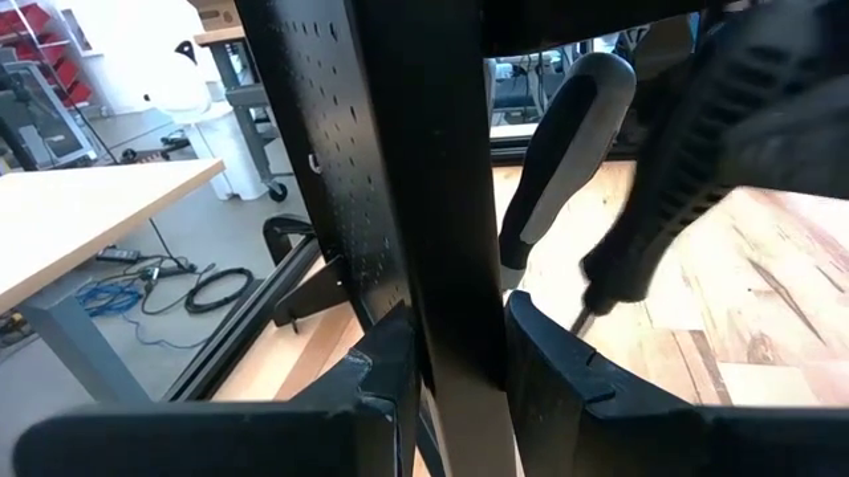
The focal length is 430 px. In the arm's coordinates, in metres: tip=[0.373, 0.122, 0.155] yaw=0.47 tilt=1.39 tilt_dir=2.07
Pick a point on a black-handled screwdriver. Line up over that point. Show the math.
Black-handled screwdriver: at (756, 64)
Spot straight below the gripper: below the picture
Error right in the picture ≈ 0.071 m
Error up in the picture ≈ 0.017 m
Picture right, in the arm's axes = (cos(yaw), sin(yaw)) = (cos(0.47), sin(0.47)) = (0.892, 0.453)
Picture up, in the arm's axes = (-sin(yaw), cos(yaw)) = (-0.453, 0.892)
Move = error right × picture right + error up × picture up = 0.071 × (0.892, 0.453) + 0.017 × (-0.453, 0.892) = (0.056, 0.047) m
Goal = tip + move = (0.373, 0.122) + (0.056, 0.047) = (0.429, 0.169) m
Distance to move = √(0.056² + 0.047²) = 0.073 m
Already lined up (within 0.02 m)? 0.073 ≥ 0.02, so no
